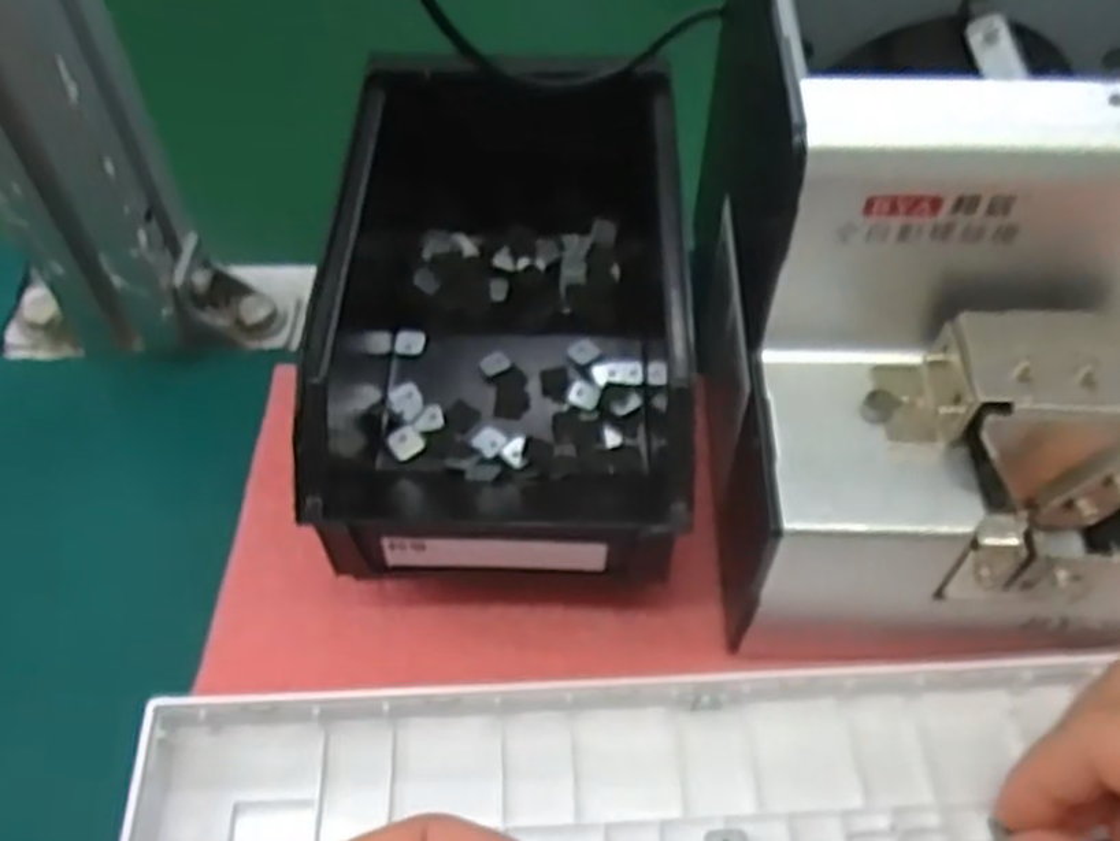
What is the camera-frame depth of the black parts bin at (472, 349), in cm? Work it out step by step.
Edges: (458, 58), (461, 570)
True size across the line of sight ≈ 16.9 cm
Apparent size = √((461 - 458)² + (570 - 58)²) = 512 px
Focal length ≈ 970 px
Distance = focal length × true size / apparent size = 970 × 16.9 / 512 = 32.0 cm
